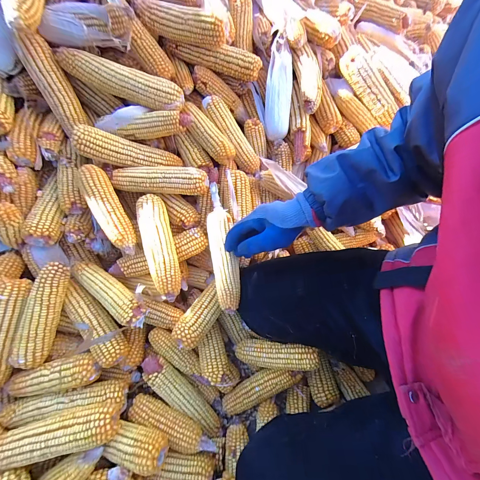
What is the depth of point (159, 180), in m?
0.473
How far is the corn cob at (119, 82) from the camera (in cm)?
47.6
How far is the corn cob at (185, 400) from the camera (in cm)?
46.7
